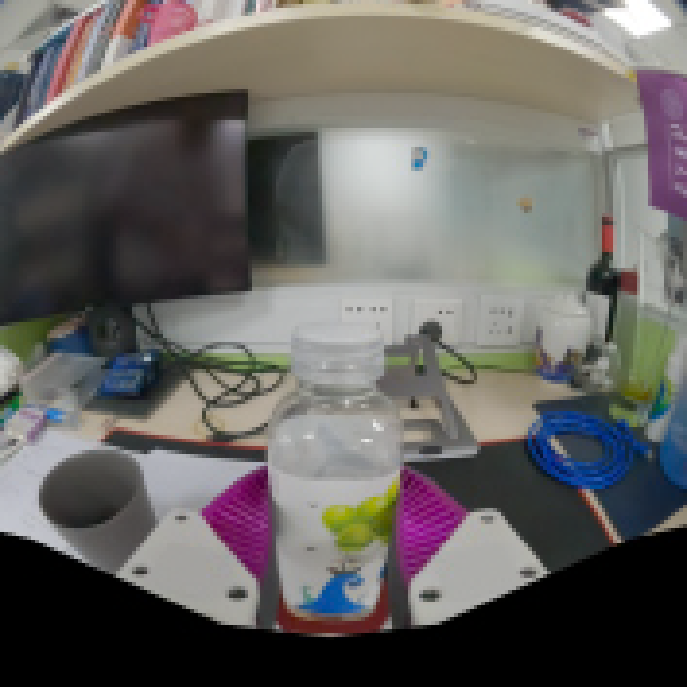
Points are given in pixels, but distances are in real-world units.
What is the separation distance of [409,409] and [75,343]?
0.608 metres

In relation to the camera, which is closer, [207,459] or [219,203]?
[207,459]

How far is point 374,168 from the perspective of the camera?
1.620 ft

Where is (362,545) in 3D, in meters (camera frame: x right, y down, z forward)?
(0.008, 0.076, 0.112)

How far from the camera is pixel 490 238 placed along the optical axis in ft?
1.706

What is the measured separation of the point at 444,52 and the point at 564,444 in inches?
19.81

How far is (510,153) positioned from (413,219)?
0.726 ft

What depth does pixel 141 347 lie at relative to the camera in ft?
1.890

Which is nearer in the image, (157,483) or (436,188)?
(157,483)

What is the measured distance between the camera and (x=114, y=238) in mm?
408

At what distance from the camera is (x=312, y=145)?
0.484m

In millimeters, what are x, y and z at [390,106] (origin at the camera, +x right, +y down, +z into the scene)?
(79, -380, 446)

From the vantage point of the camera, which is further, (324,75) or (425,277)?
(425,277)

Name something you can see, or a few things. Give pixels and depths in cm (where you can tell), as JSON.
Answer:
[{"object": "round grey cup-like vessel", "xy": [91, 490], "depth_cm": 18.3}, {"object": "black monitor", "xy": [118, 207], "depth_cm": 39.4}, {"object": "clear plastic bottle", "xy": [335, 479]}]

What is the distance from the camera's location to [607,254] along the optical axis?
42.9 centimetres

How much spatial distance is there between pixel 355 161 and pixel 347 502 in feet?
1.702

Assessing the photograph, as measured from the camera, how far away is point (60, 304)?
409mm

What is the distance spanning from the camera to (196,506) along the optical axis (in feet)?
0.914
